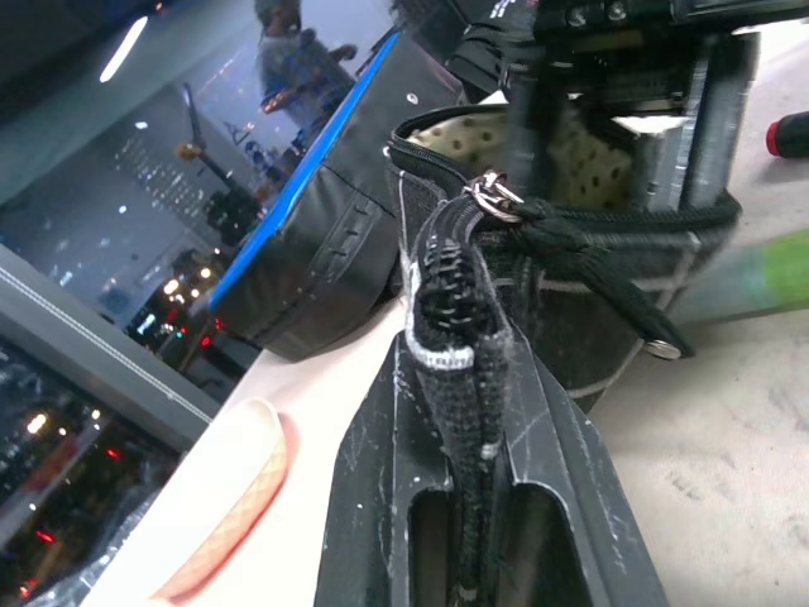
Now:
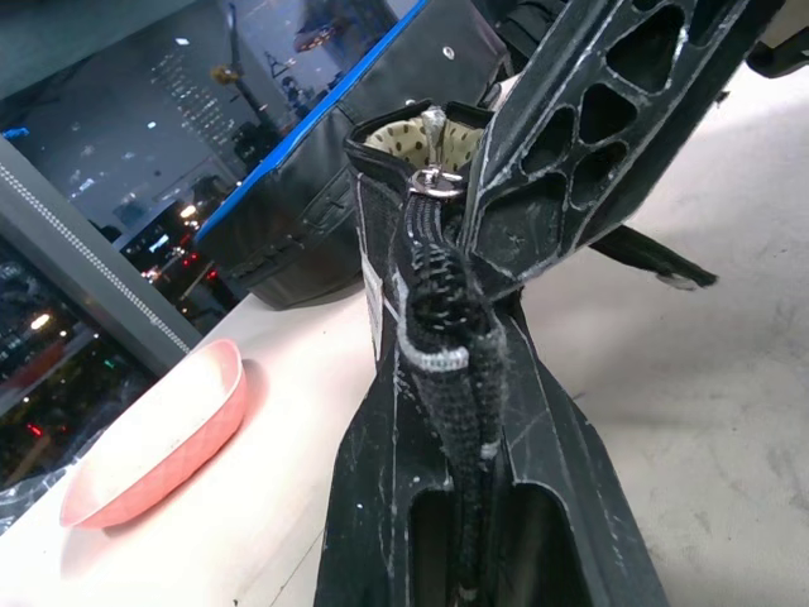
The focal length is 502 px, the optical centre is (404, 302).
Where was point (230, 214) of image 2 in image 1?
[242, 276]
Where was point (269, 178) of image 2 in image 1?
[274, 238]
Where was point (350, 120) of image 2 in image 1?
[337, 175]
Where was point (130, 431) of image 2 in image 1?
[179, 501]
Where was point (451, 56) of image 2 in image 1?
[415, 101]
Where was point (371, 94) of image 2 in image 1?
[351, 148]
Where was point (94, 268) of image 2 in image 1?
[99, 356]
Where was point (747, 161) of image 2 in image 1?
hidden
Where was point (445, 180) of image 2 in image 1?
moved
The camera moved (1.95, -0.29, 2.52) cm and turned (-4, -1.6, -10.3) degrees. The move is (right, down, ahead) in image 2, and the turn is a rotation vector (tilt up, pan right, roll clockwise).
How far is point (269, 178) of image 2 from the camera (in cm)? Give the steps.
Match in image 1: (274, 238)
Lens distortion: small
Corrected for the turn = (274, 238) rotated by (4, 1.6, 10.3) degrees = (304, 181)
Shift in x = 304 − 269 = 35 px
Pixels from centre = 304 − 404 = -100 px
Depth = (focal length × move right − pixels from centre × move ahead) ÷ shift = (502 × 1.95 − (-100) × 2.52) ÷ 35 = (978.9 − (-252)) ÷ 35 = 1230.9 ÷ 35 = 35.2 cm
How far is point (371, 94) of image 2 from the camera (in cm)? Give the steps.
Match in image 1: (351, 148)
Lens distortion: small
Corrected for the turn = (351, 148) rotated by (4, 1.6, 10.3) degrees = (396, 103)
Shift in x = 396 − 371 = 25 px
Pixels from centre = 396 − 404 = -8 px
Depth = (focal length × move right − pixels from centre × move ahead) ÷ shift = (502 × 1.95 − (-8) × 2.52) ÷ 25 = (978.9 − (-20.16)) ÷ 25 = 999.06 ÷ 25 = 40.0 cm
